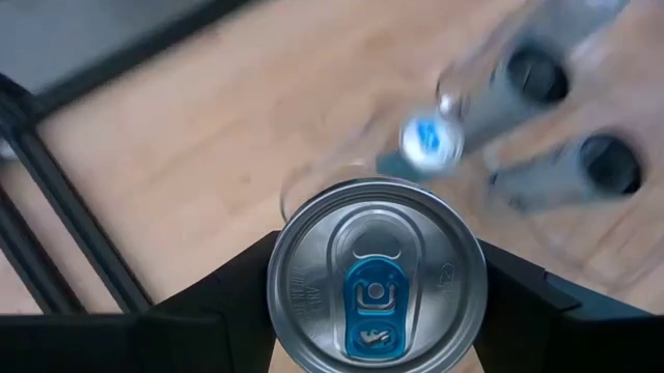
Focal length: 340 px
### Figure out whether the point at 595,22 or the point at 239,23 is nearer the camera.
the point at 595,22

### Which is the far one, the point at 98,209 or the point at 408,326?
the point at 98,209

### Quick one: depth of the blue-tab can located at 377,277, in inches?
about 3.0 in

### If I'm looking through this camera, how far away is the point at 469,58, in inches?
about 17.4 in

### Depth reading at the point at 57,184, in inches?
about 13.2 in

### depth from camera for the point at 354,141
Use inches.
about 15.7 in

